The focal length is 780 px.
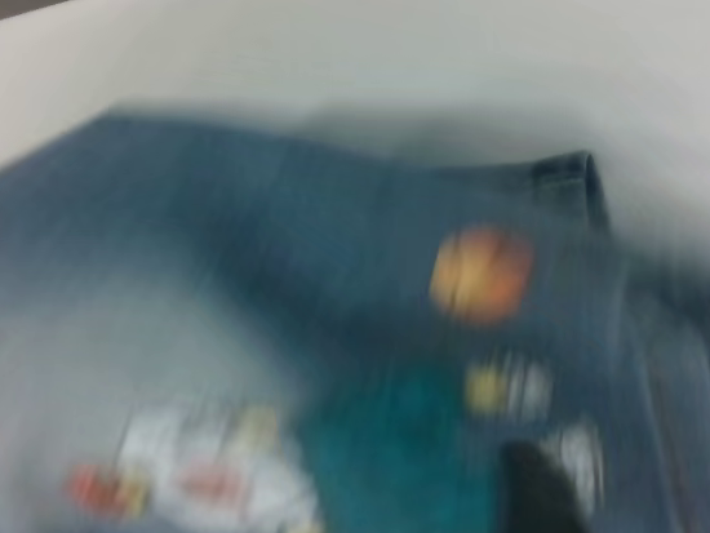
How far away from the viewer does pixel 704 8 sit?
245 mm

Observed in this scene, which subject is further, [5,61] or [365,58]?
[5,61]

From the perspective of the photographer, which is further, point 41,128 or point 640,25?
point 41,128

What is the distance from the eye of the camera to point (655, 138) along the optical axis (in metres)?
0.26

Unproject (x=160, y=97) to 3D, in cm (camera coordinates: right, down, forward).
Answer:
(-9.1, -7.9, 37.0)

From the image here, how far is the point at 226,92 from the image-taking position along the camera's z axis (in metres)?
0.35

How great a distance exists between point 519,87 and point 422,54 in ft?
0.13

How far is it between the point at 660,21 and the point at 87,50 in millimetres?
271

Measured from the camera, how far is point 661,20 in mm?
252

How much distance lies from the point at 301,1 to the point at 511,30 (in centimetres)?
9.3

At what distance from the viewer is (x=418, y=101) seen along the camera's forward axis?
30.2 cm

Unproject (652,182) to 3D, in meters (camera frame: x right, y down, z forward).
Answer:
(0.096, -0.027, 0.258)

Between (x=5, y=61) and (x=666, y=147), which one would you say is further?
(x=5, y=61)

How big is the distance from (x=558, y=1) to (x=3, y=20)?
1.062 ft

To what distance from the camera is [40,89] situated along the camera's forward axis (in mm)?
414

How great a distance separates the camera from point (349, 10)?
0.31m

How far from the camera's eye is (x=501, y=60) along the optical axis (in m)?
0.28

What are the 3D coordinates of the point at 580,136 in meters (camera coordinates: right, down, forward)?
(0.076, -0.044, 0.269)

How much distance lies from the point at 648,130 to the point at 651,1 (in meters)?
0.04

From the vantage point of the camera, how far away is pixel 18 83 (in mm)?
424

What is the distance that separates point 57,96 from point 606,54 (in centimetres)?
27.7
